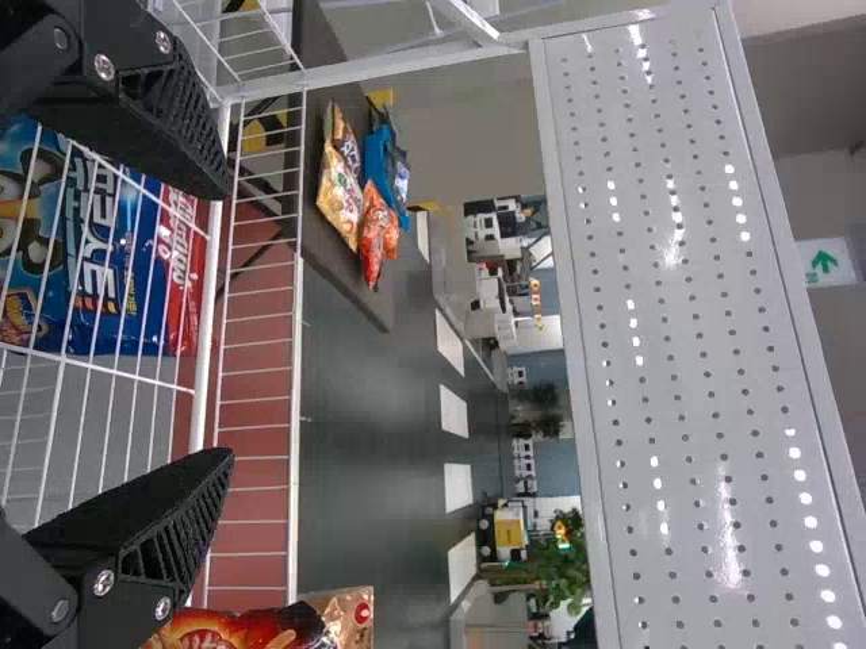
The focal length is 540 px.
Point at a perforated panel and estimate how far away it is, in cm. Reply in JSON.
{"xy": [704, 325], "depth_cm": 42.6}
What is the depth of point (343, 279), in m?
1.40
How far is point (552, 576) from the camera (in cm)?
639.3
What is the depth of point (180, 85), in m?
0.12
